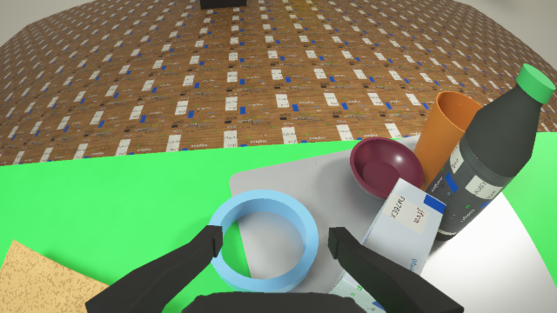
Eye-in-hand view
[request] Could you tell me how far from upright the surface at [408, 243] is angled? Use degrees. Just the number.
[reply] 90
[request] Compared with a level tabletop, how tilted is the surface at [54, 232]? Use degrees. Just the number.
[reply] 0
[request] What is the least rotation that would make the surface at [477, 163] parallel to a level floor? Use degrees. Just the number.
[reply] 90
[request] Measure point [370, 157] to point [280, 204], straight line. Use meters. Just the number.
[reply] 0.127
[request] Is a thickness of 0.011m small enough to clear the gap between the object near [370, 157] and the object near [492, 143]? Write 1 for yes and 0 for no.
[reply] 0
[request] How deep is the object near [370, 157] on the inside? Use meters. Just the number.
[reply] 0.020
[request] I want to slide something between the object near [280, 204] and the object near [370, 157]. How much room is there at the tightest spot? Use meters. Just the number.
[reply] 0.063
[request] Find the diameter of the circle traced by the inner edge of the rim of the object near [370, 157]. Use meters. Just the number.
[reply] 0.078
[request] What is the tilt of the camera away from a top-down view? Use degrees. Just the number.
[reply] 41
